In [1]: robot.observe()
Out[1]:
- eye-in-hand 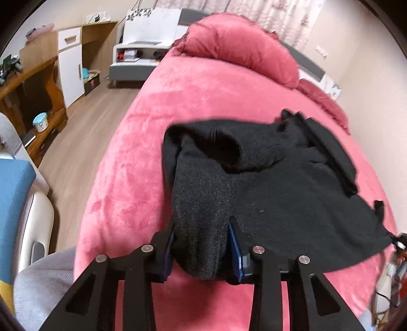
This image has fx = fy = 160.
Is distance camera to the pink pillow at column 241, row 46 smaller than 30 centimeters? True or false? False.
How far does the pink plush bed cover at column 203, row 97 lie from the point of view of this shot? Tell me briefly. The depth is 36.6 centimeters.
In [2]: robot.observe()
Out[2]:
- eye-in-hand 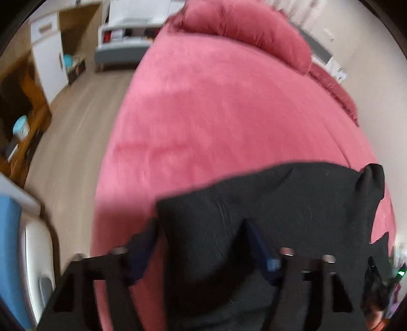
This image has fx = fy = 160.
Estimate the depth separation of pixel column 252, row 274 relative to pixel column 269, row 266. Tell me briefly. Something like 5.1 centimeters.
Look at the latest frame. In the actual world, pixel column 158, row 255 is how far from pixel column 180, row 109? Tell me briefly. Best guess: 19.8 centimeters.
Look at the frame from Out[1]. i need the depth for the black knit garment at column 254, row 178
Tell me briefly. 21.2 centimeters, roughly.
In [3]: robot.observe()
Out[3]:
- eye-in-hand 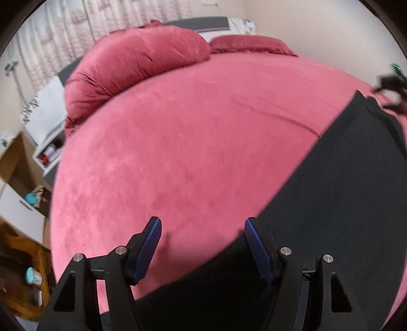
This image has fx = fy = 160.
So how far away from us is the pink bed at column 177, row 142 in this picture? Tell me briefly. Around 24.8 centimeters.
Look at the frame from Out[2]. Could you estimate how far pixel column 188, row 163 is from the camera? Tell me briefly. It's roughly 18.4 centimeters from the lens.
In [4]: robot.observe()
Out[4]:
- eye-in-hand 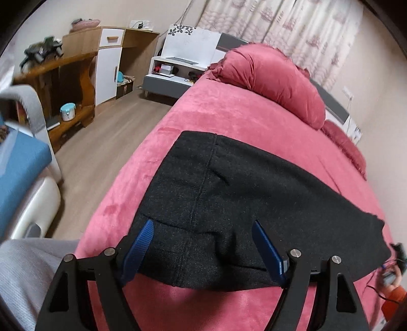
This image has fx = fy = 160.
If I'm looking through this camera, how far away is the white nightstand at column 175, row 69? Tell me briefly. Somewhere near 132.3 centimeters.
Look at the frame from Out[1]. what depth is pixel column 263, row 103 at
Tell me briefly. It's roughly 44.2 centimeters from the lens.
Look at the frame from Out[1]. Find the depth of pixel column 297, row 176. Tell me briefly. I'd say 24.0 centimeters.
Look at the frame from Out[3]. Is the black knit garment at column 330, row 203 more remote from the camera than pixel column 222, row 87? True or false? False.
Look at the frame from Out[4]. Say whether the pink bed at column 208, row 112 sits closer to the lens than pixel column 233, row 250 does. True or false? False.
